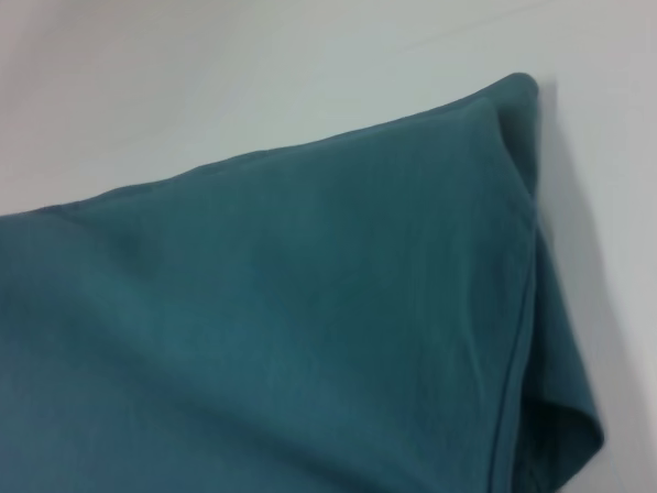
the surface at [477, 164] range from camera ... 0.294 meters.
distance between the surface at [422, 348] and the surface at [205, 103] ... 0.283 meters.
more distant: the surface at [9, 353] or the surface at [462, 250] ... The surface at [9, 353].
